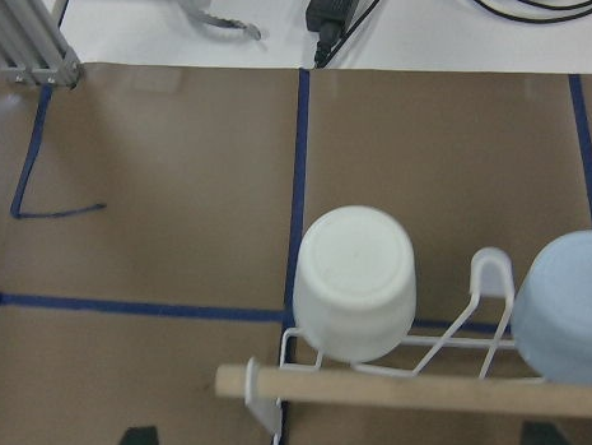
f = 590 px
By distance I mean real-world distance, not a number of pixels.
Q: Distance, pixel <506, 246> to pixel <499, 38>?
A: 284 millimeters
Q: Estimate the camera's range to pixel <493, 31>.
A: 640 millimeters
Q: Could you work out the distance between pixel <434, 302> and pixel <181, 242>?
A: 204 millimeters
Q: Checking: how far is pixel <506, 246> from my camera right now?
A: 457 millimeters
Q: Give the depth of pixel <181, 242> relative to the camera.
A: 479 millimeters
